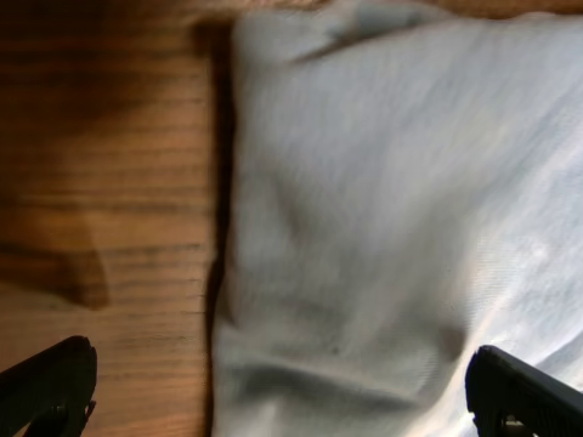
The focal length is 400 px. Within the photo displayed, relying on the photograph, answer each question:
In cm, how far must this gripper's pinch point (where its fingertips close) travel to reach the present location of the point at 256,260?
2.7

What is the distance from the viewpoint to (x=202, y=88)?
87mm

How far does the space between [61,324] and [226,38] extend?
8.4cm

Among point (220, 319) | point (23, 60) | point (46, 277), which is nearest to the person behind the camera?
point (23, 60)

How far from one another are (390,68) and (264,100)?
3.3cm

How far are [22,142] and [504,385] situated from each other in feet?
0.37

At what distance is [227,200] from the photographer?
0.333ft

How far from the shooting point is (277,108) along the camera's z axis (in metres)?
0.09

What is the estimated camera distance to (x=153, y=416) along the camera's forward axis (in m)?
0.13

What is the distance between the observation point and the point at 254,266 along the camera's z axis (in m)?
0.11

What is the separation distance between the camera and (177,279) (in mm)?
108

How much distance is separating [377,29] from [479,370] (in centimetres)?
8.3

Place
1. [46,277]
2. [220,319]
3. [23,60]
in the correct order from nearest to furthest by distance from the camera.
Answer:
[23,60] < [46,277] < [220,319]

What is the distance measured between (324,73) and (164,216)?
0.172ft

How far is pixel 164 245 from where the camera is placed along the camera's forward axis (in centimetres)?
10.2

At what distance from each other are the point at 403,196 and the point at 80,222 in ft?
0.28

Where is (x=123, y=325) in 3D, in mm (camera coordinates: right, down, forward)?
(-47, 30, 109)

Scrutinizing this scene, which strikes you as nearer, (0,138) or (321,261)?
(0,138)

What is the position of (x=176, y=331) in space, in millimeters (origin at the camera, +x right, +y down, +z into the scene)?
(-34, 34, 116)

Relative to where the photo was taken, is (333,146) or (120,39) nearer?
(120,39)

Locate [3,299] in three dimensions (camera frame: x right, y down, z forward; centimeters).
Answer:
(-7.1, 2.0, 9.5)

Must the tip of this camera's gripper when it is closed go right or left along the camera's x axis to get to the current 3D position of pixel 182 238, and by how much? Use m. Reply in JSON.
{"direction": "left", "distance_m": 0.026}

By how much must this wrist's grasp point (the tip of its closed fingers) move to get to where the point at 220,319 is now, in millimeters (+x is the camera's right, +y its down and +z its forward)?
(-18, -4, 22)

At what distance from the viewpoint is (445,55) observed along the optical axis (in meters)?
0.10

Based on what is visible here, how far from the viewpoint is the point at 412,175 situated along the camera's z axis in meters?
0.11

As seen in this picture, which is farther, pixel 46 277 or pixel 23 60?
pixel 46 277

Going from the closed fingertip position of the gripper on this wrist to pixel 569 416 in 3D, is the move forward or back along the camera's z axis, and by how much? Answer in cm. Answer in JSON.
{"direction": "back", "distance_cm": 3.1}
